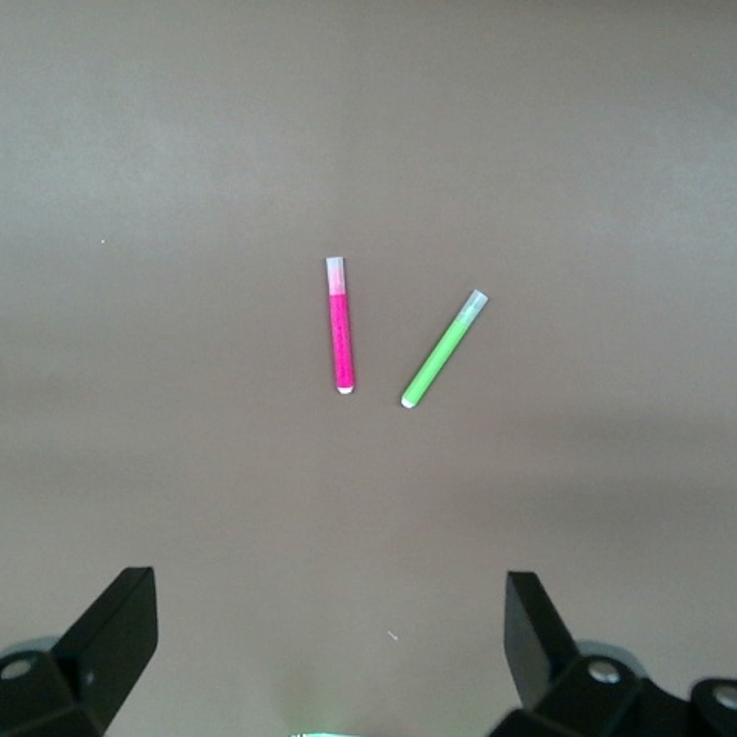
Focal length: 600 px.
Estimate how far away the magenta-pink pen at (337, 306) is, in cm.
58.2
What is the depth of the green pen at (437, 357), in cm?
58.3
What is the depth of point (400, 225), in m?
0.569
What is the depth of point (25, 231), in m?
0.576
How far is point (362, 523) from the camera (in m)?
0.626
